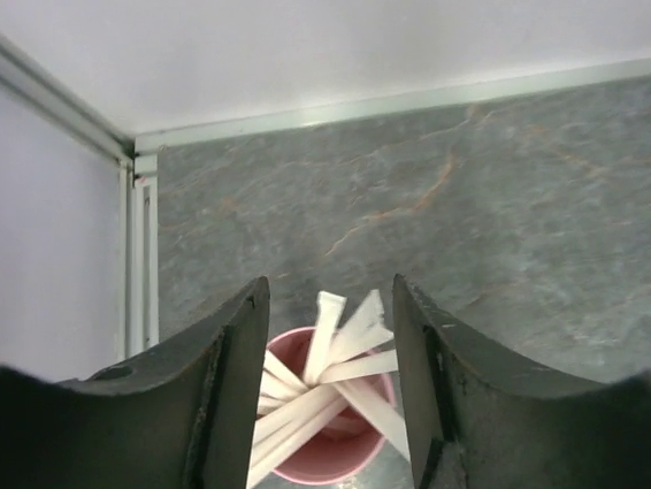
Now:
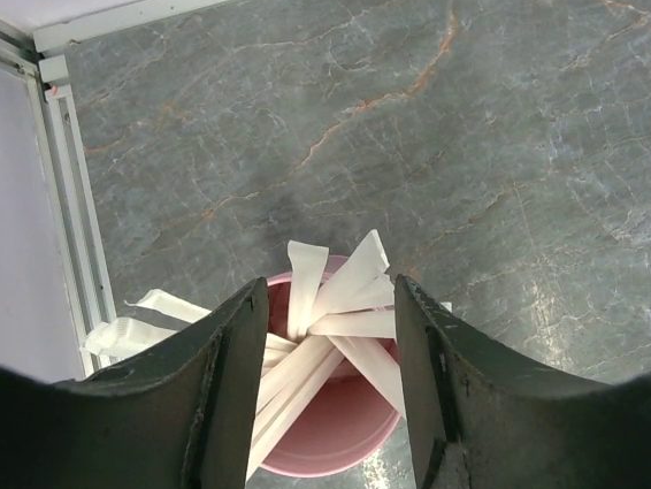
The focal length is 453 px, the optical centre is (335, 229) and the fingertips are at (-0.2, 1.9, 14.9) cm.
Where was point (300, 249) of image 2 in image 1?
[323, 297]
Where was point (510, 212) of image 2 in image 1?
[488, 308]
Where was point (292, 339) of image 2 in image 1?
[305, 384]
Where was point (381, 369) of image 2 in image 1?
[375, 406]
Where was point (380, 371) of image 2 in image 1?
[374, 407]
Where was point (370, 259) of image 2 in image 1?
[369, 310]
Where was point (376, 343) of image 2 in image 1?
[372, 386]
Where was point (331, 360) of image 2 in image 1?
[335, 406]
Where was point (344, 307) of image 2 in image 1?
[348, 354]
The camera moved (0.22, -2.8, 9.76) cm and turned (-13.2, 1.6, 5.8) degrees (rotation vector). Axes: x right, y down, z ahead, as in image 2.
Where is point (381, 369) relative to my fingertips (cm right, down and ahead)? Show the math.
Match in image 1: (375, 406)
Lens distortion: small
Corrected for the turn = (375, 406) rotated by (13.2, -1.6, -5.8) degrees = (372, 290)
Disparity in y = 290 - 369 = -79 px
Pixels from centre = 290 - 229 = 61 px
Depth = (focal length * move down - pixels from centre * move ahead) / disparity = (453 * (-2.8) - 61 * 9.76) / (-79) = (-1268.4 - 595.36) / (-79) = -1863.76 / (-79) = 23.6 cm
Right of the camera = (x - centre x) * depth / focal length = (381 - 335) * 23.6 / 453 = 2.4 cm
Down from the camera = (y - centre y) * depth / focal length = (369 - 229) * 23.6 / 453 = 7.3 cm
Offset = (right, down, depth) - fingertips = (2.4, 7.3, 23.6) - (-0.2, 1.9, 14.9) = (2.6, 5.4, 8.7) cm
If I closed now, would that point be between the fingertips? no
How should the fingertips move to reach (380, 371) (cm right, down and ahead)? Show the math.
Match in image 1: (374, 407)
Lens distortion: small
Corrected for the turn = (374, 407) rotated by (13.2, -1.6, -5.8) degrees = (371, 291)
Disparity in y = 291 - 371 = -80 px
Pixels from centre = 291 - 229 = 62 px
Depth = (focal length * move down - pixels from centre * move ahead) / disparity = (453 * (-2.8) - 62 * 9.76) / (-80) = (-1268.4 - 605.12) / (-80) = -1873.52 / (-80) = 23.4 cm
Right of the camera = (x - centre x) * depth / focal length = (380 - 335) * 23.4 / 453 = 2.3 cm
Down from the camera = (y - centre y) * depth / focal length = (371 - 229) * 23.4 / 453 = 7.3 cm
Offset = (right, down, depth) - fingertips = (2.3, 7.3, 23.4) - (-0.2, 1.9, 14.9) = (2.5, 5.4, 8.5) cm
If I closed now, would that point be between the fingertips? no
